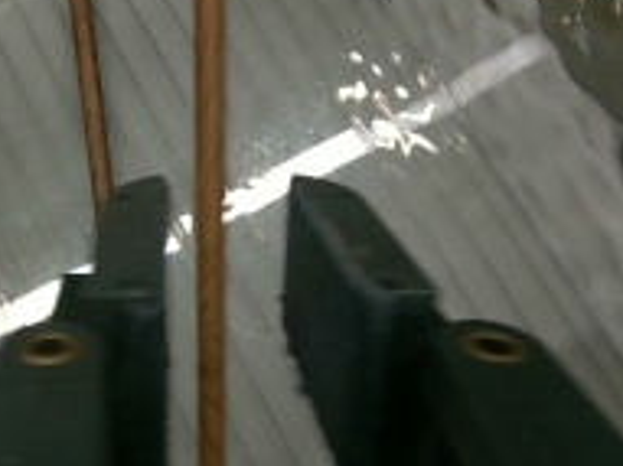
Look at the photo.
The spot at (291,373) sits 19.0 centimetres from the camera.
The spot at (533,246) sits 20.9 centimetres from the camera.
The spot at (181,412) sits 18.5 centimetres from the camera.
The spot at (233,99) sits 20.5 centimetres from the camera.
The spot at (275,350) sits 19.1 centimetres from the camera.
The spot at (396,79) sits 21.4 centimetres from the camera.
